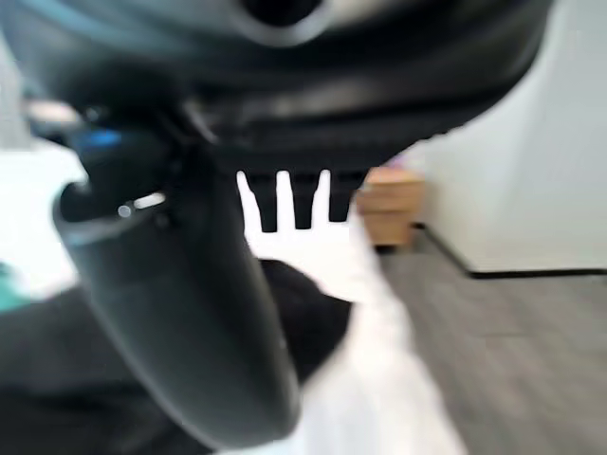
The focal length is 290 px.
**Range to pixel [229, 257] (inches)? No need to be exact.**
~3 in

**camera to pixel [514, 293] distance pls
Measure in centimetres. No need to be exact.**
~132 cm

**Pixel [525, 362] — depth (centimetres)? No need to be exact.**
~99 cm

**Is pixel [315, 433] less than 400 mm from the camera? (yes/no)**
Yes

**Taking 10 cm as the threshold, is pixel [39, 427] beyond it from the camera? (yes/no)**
Yes

